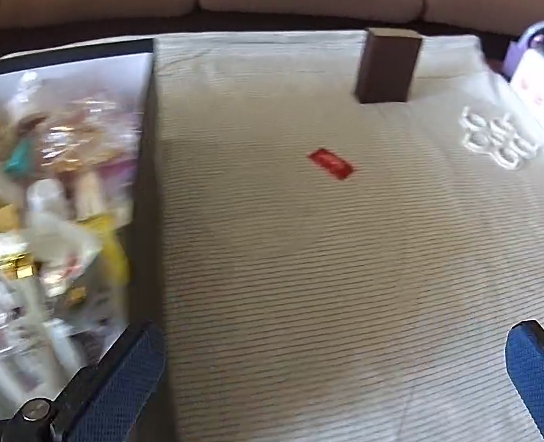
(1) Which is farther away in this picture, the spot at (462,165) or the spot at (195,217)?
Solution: the spot at (462,165)
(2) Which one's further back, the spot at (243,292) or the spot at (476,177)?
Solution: the spot at (476,177)
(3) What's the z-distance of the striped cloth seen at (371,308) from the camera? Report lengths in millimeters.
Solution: 305 millimetres
